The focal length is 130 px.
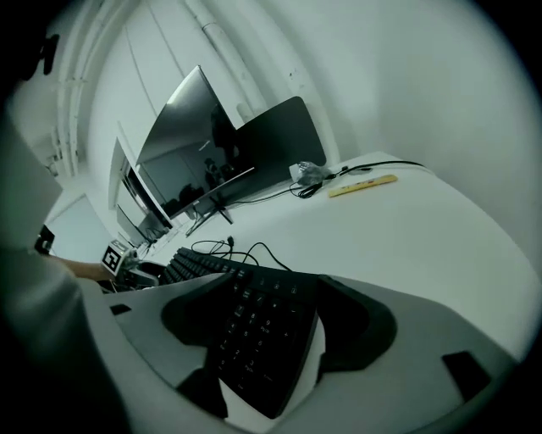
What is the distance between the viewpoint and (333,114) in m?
0.367

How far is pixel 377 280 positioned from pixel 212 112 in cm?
47.5

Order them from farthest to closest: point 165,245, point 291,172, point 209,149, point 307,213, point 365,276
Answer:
point 165,245 > point 291,172 > point 209,149 > point 307,213 > point 365,276

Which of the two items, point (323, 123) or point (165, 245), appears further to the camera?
point (165, 245)

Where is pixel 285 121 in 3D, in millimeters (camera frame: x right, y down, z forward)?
(44, -287, 351)

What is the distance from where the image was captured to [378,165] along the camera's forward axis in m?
0.266

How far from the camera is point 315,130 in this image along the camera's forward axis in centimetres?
34.7

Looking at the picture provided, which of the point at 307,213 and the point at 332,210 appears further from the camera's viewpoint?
the point at 307,213

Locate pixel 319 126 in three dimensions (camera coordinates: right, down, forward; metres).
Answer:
(0.154, -0.278, 0.352)

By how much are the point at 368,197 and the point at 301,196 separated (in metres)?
0.156

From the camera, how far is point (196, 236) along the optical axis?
490mm

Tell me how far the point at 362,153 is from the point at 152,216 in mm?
1482

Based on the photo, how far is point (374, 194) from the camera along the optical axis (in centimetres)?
20.1

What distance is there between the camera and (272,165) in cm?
44.6

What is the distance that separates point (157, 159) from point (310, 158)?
61.3 centimetres

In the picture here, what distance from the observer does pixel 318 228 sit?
212mm

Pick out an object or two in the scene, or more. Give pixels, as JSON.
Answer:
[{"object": "keyboard", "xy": [199, 266]}]

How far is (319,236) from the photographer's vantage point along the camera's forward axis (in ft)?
0.646
